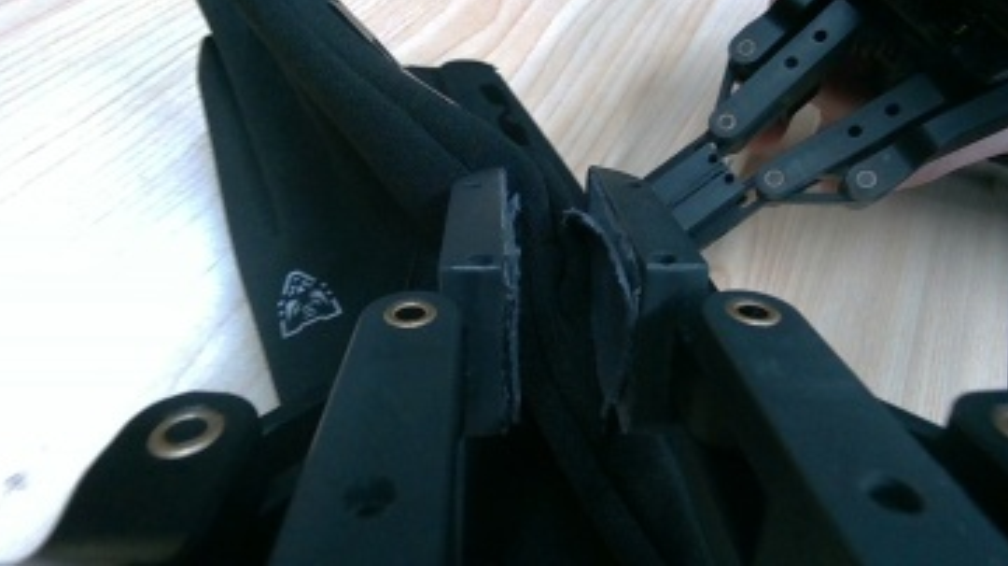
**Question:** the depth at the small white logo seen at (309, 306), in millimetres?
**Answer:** 158 mm

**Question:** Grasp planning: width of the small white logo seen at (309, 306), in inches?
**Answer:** 0.5 in

